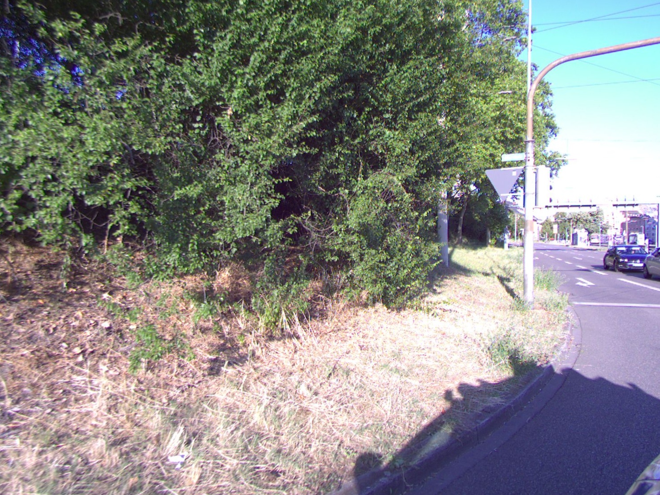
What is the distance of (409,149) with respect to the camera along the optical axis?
700 cm

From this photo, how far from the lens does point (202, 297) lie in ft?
15.7

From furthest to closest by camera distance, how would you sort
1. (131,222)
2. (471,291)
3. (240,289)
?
1. (471,291)
2. (240,289)
3. (131,222)

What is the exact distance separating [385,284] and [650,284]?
49.9ft

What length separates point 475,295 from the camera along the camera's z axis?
10561 mm

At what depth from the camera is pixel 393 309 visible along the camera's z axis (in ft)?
22.5

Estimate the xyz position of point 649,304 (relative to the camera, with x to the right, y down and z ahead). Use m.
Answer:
(7.87, 1.36, 11.28)

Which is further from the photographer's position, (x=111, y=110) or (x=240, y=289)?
(x=240, y=289)

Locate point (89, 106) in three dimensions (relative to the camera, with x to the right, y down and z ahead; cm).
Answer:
(-173, -98, 310)

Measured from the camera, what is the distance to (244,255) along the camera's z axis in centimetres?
637

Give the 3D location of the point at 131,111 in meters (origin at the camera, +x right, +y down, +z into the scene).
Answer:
(-1.55, -1.03, 3.39)

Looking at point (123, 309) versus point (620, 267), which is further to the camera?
point (620, 267)

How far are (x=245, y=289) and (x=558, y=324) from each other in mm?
5730

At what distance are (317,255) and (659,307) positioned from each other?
9.17 meters

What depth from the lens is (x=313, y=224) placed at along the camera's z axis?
6.47 meters

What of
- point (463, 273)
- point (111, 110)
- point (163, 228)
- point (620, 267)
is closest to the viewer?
point (111, 110)

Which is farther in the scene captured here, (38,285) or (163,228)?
(38,285)

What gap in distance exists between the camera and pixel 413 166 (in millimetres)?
6644

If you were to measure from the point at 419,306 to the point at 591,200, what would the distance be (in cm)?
5525

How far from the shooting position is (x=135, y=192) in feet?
11.9

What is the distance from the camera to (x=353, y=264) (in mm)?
6004

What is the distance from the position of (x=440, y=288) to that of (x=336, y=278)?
422 cm

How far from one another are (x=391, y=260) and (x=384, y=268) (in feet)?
0.55
